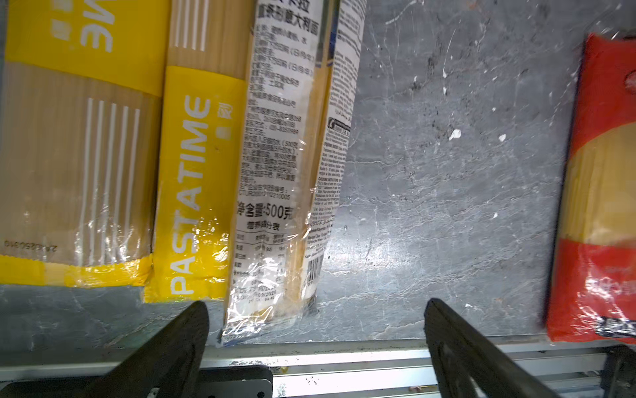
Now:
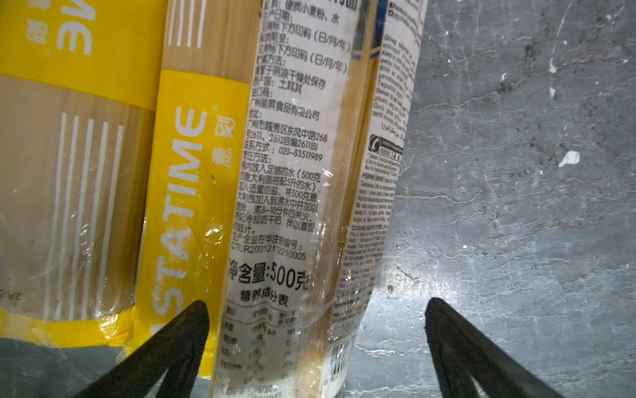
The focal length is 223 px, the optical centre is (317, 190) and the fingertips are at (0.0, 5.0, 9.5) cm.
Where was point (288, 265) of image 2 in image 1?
[278, 203]
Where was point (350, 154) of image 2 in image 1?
[316, 130]
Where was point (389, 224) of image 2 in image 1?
[343, 180]
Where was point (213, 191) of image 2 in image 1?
[217, 158]
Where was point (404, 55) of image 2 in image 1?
[349, 65]
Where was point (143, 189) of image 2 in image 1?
[156, 159]
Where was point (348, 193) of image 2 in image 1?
[315, 154]
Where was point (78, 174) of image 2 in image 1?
[104, 147]
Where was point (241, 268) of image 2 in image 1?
[247, 206]
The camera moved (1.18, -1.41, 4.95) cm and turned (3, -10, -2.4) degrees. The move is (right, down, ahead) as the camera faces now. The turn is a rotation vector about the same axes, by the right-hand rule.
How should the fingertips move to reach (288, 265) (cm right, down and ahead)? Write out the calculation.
Same point in image 1: (278, 203)
Lens distortion: small
Without the rotation = (278, 203) rotated by (-3, 10, 2.4) degrees = (316, 214)
Parallax in y = 214 - 265 = -51 px
Pixels from centre = 214 - 190 = 24 px
Depth = (focal length · move down - pixels from centre · move ahead) / parallax = (223 · (-1.41) - 24 · 4.95) / (-51) = (-314.43 - 118.8) / (-51) = -433.23 / (-51) = 8.5 cm
Right of the camera ≈ -1.1 cm
Down from the camera ≈ 2.7 cm
From the fingertips = (right, down, depth) - fingertips = (-1.1, 2.7, 8.5) - (0.0, 5.0, 9.5) = (-1.1, -2.3, -1.0) cm
Between the fingers? no
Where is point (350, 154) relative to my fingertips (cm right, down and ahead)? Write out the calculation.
Same point in image 1: (316, 130)
Lens distortion: small, but non-square pixels can throw off triangulation
Depth by eye ≈ 9.3 cm
Right of the camera = (x - centre x) · depth / focal length = (350 - 317) · 9.3 / 223 = 1.4 cm
Down from the camera = (y - centre y) · depth / focal length = (154 - 190) · 9.3 / 223 = -1.5 cm
From the fingertips = (right, down, depth) - fingertips = (1.4, -1.5, 9.3) - (0.0, 5.0, 9.5) = (1.4, -6.5, -0.2) cm
Between the fingers? no
